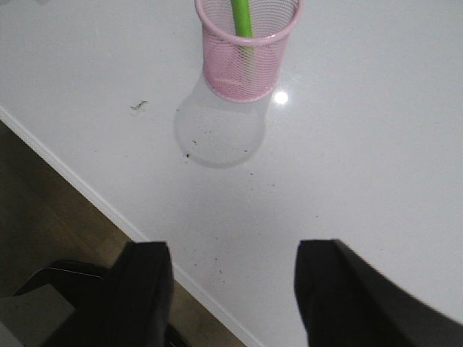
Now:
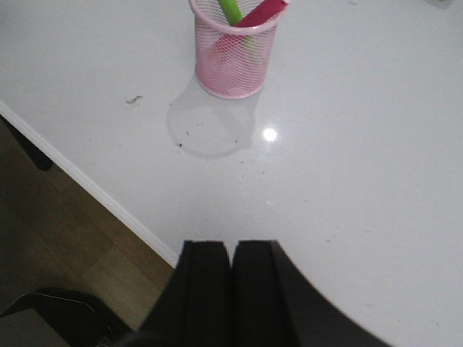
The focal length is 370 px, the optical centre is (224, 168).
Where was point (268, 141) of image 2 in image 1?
[279, 150]
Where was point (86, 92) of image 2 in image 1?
[89, 97]
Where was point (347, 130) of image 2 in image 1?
[363, 137]
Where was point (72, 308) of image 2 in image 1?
[87, 282]
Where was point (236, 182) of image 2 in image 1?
[245, 196]
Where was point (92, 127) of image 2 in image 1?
[96, 136]
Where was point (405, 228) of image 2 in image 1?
[420, 245]
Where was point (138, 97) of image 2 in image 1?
[143, 102]
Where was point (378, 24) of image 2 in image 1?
[402, 13]
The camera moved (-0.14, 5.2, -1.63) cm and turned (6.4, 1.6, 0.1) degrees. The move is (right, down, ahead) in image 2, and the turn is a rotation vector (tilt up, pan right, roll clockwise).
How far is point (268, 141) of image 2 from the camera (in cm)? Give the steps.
Match in image 1: (279, 150)
Lens distortion: small
Without the rotation = (279, 150) rotated by (-6.4, -1.6, -0.1) degrees = (269, 191)
Disparity in y = 191 - 141 = 50 px
Pixels from centre = 191 - 168 = 23 px
Depth = (focal length * move down - pixels from centre * move ahead) / disparity = (370 * 5.2 - 23 * (-1.63)) / 50 = (1924 - (-37.49)) / 50 = 1961.49 / 50 = 39.2 cm
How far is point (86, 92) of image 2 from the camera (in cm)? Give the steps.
Match in image 1: (89, 97)
Lens distortion: small
Without the rotation = (89, 97) rotated by (-6.4, -1.6, -0.1) degrees = (79, 139)
Disparity in y = 139 - 92 = 47 px
Pixels from centre = 139 - 168 = -29 px
Depth = (focal length * move down - pixels from centre * move ahead) / disparity = (370 * 5.2 - (-29) * (-1.63)) / 47 = (1924 - 47.27) / 47 = 1876.73 / 47 = 39.9 cm
